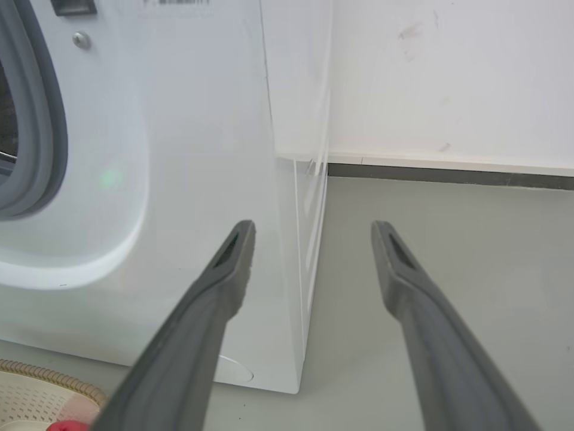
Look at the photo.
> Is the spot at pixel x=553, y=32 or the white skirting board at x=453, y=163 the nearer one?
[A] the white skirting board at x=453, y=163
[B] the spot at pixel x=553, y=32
B
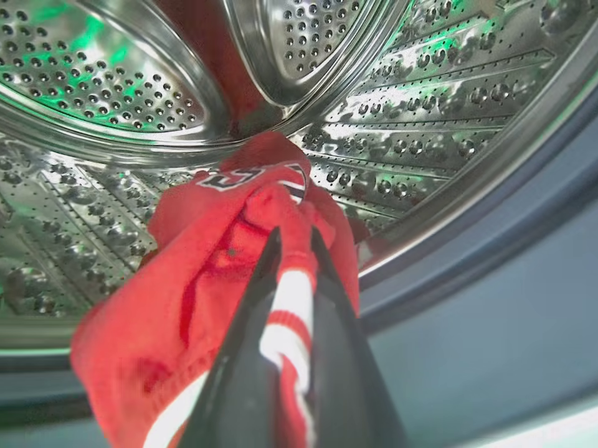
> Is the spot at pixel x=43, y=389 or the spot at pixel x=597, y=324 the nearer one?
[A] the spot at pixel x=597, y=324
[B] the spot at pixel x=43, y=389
A
